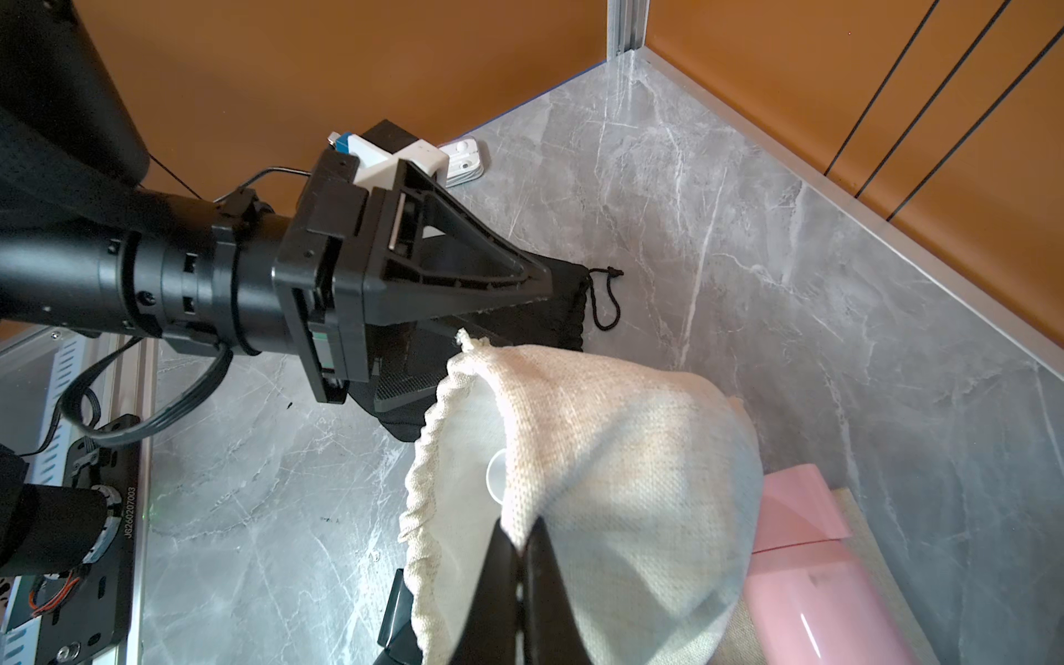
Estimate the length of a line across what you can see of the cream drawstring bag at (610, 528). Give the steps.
Physical size ≈ 10.3 cm
Endpoints: (408, 491), (749, 554)
Size in the image = √((749 − 408)² + (554 − 491)²) = 347 px
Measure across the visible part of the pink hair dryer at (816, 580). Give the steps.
Physical size ≈ 6.1 cm
Endpoints: (750, 614), (858, 560)
Size in the image = √((858 − 750)² + (614 − 560)²) = 121 px
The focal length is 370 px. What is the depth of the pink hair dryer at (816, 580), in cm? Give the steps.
Distance = focal length × physical size / size in the image = 370 × 6.1 / 121 = 18.7 cm
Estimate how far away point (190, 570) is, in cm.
31.4
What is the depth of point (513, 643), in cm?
6.2
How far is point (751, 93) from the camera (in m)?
0.44
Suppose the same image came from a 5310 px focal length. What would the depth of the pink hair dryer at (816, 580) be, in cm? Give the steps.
Distance = focal length × physical size / size in the image = 5310 × 6.1 / 121 = 267.7 cm
